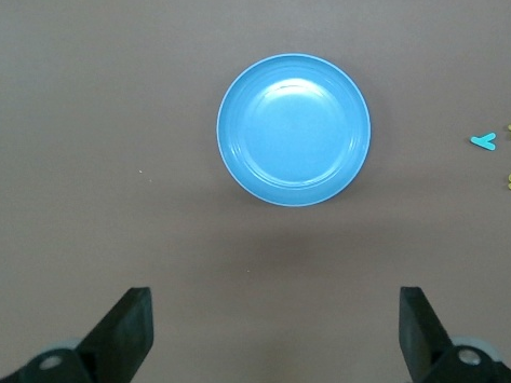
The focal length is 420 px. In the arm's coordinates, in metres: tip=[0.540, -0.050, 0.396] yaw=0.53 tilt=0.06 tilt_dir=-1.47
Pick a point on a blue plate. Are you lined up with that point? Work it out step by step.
Blue plate: at (294, 118)
Spot straight below the gripper: (303, 143)
Offset right in the image ~ -0.011 m
Offset up in the image ~ 0.034 m
Image right, in the arm's axes = (cos(yaw), sin(yaw)) = (cos(0.53), sin(0.53)) = (0.863, 0.506)
Image up, in the arm's axes = (-sin(yaw), cos(yaw)) = (-0.506, 0.863)
Move = offset right * image right + offset up * image up = -0.011 * (0.863, 0.506) + 0.034 * (-0.506, 0.863) = (-0.027, 0.024) m
Goal = tip + move = (0.540, -0.050) + (-0.027, 0.024) = (0.513, -0.026) m
Distance to move = sqrt((-0.027)**2 + 0.024**2) = 0.036 m
Lined up (within 0.02 m)? 0.036 >= 0.02, so no
